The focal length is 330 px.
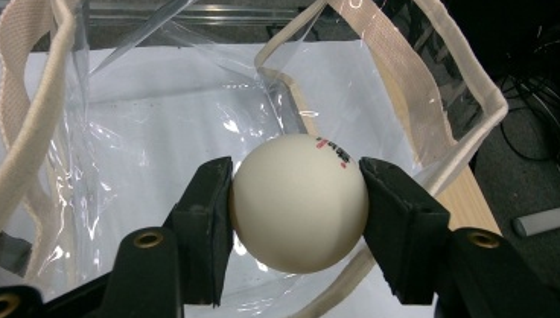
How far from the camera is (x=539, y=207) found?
50.06 inches

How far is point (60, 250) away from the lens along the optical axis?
0.835 ft

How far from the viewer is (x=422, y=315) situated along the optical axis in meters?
0.320

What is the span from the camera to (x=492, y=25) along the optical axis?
1280mm

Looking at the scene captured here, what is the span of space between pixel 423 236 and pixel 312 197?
2.7 cm

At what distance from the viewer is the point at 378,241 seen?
0.282ft

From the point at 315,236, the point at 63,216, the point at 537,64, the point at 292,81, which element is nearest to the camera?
the point at 315,236

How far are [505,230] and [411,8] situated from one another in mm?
1223

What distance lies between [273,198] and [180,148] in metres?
0.254

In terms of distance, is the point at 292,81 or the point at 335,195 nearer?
the point at 335,195

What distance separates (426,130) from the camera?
22.1 centimetres

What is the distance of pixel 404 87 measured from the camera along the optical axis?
26.4cm

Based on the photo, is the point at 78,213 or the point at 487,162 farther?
the point at 487,162

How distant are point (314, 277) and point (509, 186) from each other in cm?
128.0

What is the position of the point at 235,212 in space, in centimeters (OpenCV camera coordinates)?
(-1.2, 1.4, 8.9)

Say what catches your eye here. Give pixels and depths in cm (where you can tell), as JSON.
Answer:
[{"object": "white ball", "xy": [299, 203], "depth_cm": 8.3}, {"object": "clear plastic bag", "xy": [175, 127]}]

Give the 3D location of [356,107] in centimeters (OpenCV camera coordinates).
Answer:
(9.1, -6.2, 39.9)

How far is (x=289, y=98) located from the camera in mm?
375
